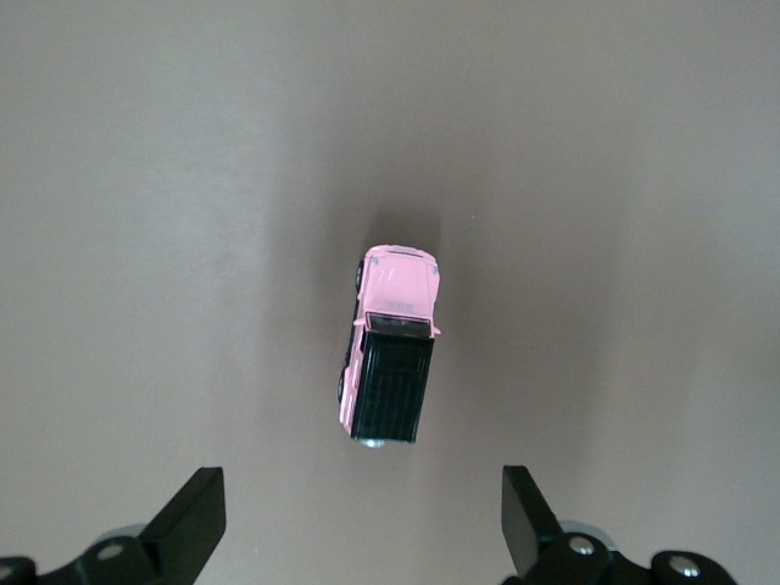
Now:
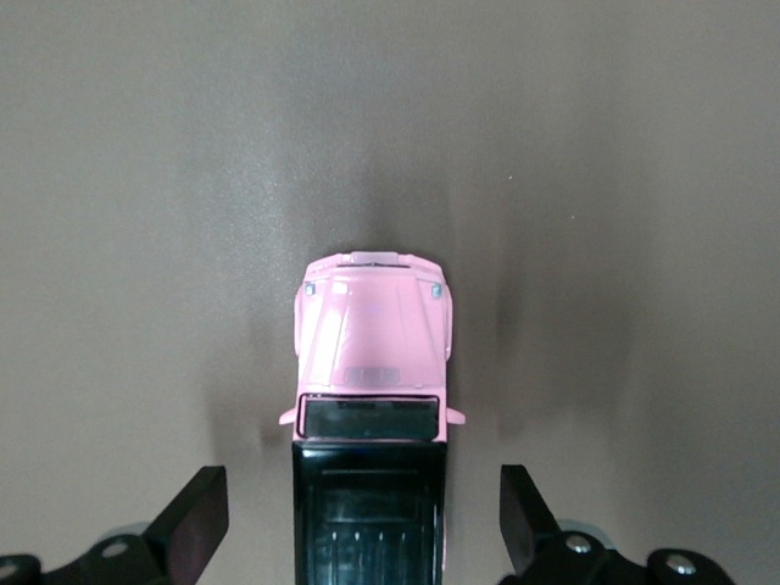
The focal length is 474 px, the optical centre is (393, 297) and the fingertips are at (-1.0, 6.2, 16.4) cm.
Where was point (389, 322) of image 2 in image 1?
[411, 282]
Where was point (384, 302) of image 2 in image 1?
[410, 272]
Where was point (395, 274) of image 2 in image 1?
[416, 260]
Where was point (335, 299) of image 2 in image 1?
[387, 268]
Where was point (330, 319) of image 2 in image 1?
[383, 277]
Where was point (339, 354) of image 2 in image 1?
[386, 294]
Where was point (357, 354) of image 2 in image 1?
[394, 295]
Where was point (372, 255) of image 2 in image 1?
[403, 248]
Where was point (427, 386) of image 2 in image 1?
[424, 315]
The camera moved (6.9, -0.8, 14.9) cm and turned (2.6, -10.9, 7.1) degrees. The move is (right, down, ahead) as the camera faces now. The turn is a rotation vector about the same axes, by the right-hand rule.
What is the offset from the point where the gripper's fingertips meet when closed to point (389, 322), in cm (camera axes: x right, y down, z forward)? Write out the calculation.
In image 1: (411, 282)
Lens distortion: small
With the camera's turn undone = (411, 282) rotated by (-2.6, 10.9, -7.1) degrees = (502, 296)
Parallax in x = 502 - 389 = 113 px
Pixels from centre = 502 - 393 = 109 px
Depth = (focal length * move right - pixels from centre * move ahead) / parallax = (474 * 6.9 - 109 * 14.9) / 113 = (3270.6 - 1624.1) / 113 = 1646.5 / 113 = 14.6 cm
Right of the camera = (x - centre x) * depth / focal length = (389 - 393) * 14.6 / 474 = -0.1 cm
Down from the camera = (y - centre y) * depth / focal length = (322 - 297) * 14.6 / 474 = 0.8 cm
From the fingertips = (right, down, depth) - fingertips = (-0.1, 0.8, 14.6) - (-1.0, 6.2, 16.4) = (0.9, -5.4, -1.8) cm
Between the fingers? no
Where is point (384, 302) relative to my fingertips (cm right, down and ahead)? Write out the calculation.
In image 1: (410, 272)
Lens distortion: small
With the camera's turn undone = (410, 272) rotated by (-2.6, 10.9, -7.1) degrees = (500, 286)
Parallax in x = 500 - 384 = 116 px
Pixels from centre = 500 - 393 = 107 px
Depth = (focal length * move right - pixels from centre * move ahead) / parallax = (474 * 6.9 - 107 * 14.9) / 116 = (3270.6 - 1594.3) / 116 = 1676.3 / 116 = 14.5 cm
Right of the camera = (x - centre x) * depth / focal length = (384 - 393) * 14.5 / 474 = -0.3 cm
Down from the camera = (y - centre y) * depth / focal length = (302 - 297) * 14.5 / 474 = 0.2 cm
From the fingertips = (right, down, depth) - fingertips = (-0.3, 0.2, 14.5) - (-1.0, 6.2, 16.4) = (0.7, -6.0, -1.9) cm
Between the fingers? no
